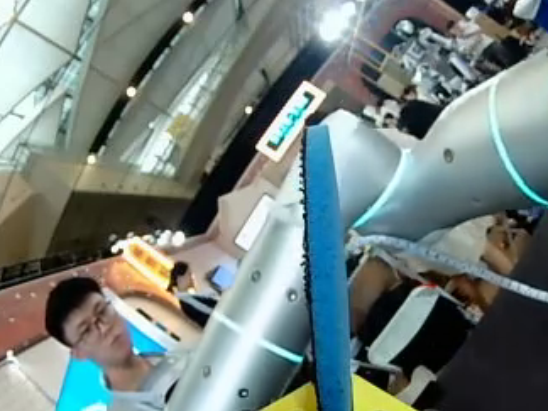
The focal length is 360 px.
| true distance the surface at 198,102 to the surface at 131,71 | 1.76 m |
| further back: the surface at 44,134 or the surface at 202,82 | the surface at 202,82 |
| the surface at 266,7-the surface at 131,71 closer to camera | the surface at 131,71 |
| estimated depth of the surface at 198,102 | 6.74 m |
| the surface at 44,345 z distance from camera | 2.74 m |
